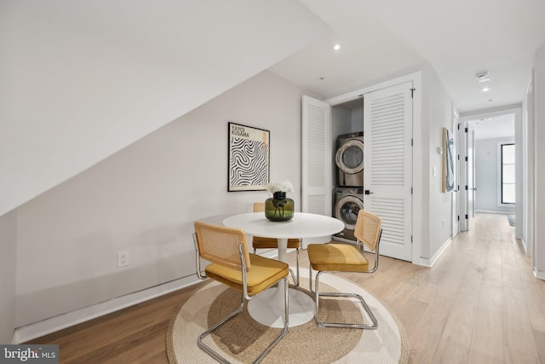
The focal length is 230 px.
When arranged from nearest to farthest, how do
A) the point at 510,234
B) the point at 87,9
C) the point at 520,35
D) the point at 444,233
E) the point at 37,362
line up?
the point at 87,9
the point at 37,362
the point at 520,35
the point at 444,233
the point at 510,234

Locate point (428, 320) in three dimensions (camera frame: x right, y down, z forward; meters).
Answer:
(1.12, 0.99, 1.65)

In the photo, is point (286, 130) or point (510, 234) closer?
point (286, 130)

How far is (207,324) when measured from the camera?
62.1 inches

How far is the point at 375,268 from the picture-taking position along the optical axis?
1.56 m

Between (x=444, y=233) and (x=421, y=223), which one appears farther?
(x=444, y=233)

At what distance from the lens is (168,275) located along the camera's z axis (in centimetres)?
208

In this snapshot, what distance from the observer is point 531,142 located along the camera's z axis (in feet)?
8.80

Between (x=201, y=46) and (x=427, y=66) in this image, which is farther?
(x=427, y=66)

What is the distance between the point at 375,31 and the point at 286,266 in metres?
2.20

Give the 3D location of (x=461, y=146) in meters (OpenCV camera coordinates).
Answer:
(3.73, -0.70, 4.52)

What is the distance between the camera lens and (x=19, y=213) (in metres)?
1.43

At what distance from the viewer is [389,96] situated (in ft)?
9.73

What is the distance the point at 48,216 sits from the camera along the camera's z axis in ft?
4.98

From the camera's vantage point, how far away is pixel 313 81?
3.20 m

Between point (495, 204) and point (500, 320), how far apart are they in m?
7.61

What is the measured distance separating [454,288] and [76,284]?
3.15 meters

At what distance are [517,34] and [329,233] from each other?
2.64 meters

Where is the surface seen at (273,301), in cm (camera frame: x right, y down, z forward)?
(1, 94, 181)

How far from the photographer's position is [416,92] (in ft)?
8.98

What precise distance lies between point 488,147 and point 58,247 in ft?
33.0

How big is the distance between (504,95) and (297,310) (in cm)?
448

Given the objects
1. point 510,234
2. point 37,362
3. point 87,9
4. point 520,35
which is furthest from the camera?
point 510,234
